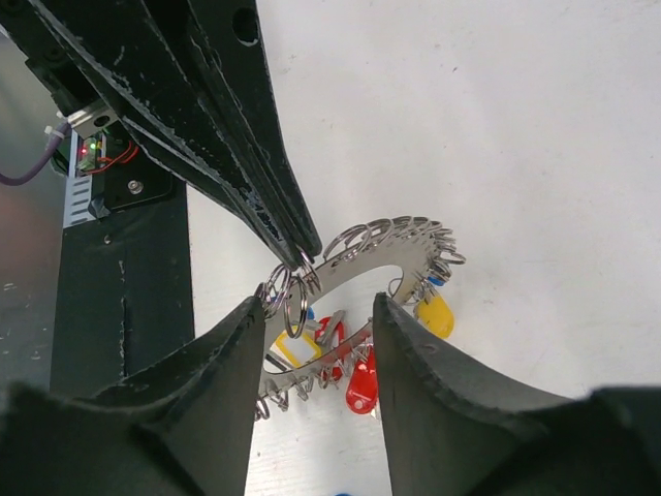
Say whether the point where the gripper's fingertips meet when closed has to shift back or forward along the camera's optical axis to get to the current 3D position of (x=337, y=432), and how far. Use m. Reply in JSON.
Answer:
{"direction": "forward", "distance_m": 0.162}

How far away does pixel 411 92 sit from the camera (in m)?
0.422

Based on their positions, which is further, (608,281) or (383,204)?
(383,204)

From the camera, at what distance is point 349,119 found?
420 millimetres

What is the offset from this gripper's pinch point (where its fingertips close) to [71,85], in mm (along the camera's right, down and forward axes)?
(-88, -77, 8)

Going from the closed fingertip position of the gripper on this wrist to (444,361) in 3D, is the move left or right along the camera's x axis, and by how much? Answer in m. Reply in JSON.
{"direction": "right", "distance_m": 0.027}

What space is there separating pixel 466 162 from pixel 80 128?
11.88 inches

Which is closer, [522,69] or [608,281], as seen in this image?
[608,281]

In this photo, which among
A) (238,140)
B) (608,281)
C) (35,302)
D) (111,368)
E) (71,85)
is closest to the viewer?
(238,140)

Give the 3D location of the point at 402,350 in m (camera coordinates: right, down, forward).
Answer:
(0.016, 0.022, 0.097)

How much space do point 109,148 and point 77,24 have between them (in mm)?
383

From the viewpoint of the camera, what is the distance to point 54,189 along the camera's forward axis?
1.461ft

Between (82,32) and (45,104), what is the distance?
492 millimetres

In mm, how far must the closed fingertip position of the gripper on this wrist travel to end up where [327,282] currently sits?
33

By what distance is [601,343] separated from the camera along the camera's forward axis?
0.307 m

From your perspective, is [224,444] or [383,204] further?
[383,204]

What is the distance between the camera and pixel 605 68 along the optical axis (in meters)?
0.397

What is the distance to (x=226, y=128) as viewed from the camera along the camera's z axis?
133mm

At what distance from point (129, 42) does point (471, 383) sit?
0.111m

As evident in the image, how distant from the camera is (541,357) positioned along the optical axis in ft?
1.017

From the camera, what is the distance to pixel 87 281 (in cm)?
39.3

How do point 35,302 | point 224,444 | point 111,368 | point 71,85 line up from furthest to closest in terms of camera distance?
point 35,302
point 111,368
point 71,85
point 224,444

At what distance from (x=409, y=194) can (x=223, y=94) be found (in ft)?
0.878

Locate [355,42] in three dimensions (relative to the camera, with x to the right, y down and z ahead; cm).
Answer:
(2.6, -21.1, 46.0)

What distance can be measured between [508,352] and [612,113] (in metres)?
0.227

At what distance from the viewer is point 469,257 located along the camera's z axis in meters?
0.347

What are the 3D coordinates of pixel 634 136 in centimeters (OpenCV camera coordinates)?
(24.7, -9.0, 36.5)
